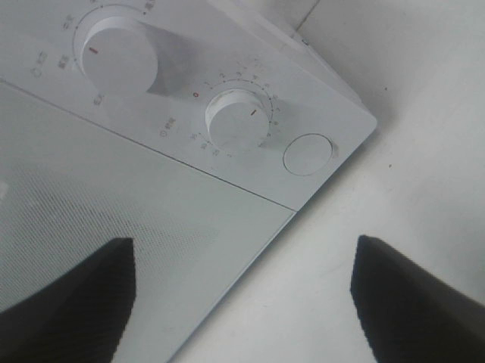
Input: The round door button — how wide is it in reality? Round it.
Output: Looks like 3 centimeters.
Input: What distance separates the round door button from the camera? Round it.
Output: Depth: 26 centimeters.
